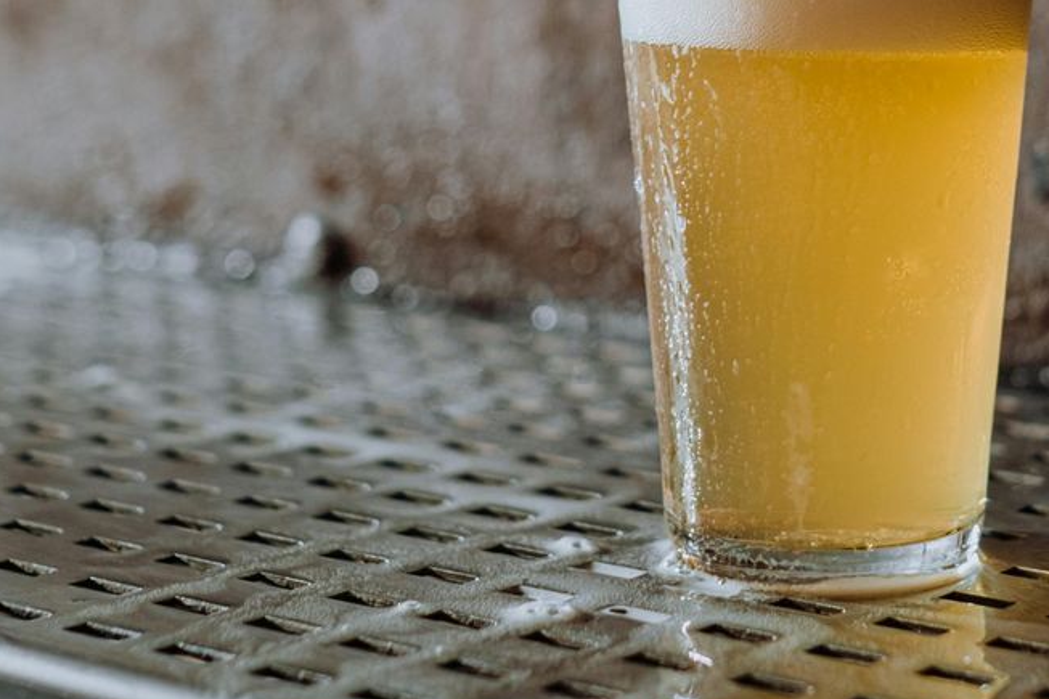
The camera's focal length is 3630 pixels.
* **the base of glass near (836, 564) len:** 6.1 centimeters.
